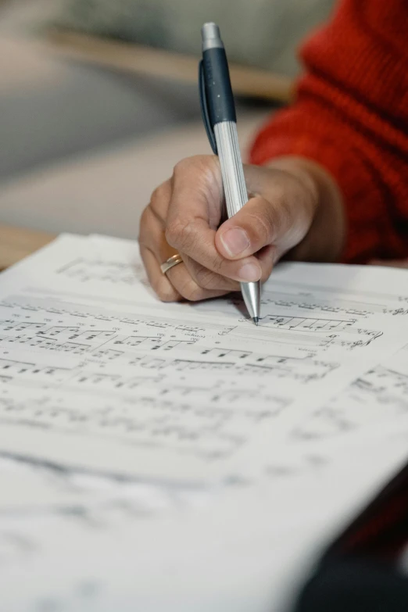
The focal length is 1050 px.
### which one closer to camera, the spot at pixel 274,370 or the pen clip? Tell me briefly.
The spot at pixel 274,370 is nearer.

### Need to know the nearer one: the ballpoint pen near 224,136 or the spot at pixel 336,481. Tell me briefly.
Closer: the spot at pixel 336,481

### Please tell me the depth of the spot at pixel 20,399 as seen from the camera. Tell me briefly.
Maybe 0.379 m.

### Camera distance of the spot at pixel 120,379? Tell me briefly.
Estimated at 0.387 m.

